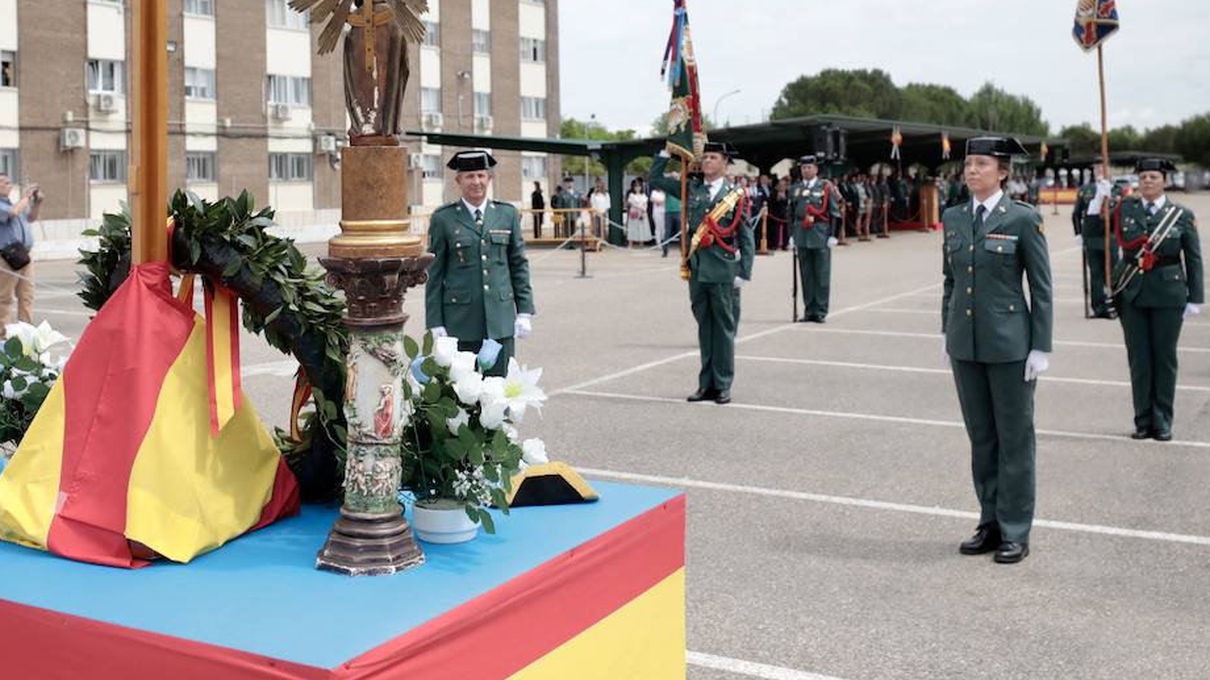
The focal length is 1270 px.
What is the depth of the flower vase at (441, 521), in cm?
327.1
